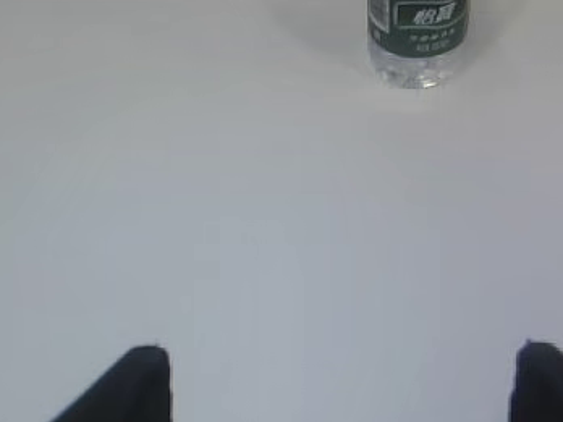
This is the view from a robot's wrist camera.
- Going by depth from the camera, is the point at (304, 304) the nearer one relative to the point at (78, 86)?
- Yep
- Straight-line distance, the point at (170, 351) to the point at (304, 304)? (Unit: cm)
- 6.7 cm
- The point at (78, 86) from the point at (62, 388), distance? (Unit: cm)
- 20.4 cm
